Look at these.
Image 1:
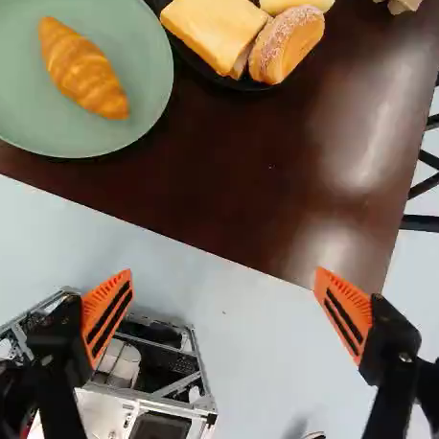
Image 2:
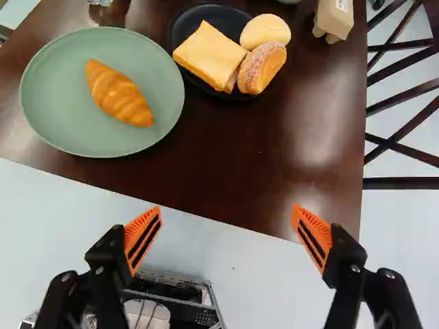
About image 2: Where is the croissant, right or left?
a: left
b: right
a
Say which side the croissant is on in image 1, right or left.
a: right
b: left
b
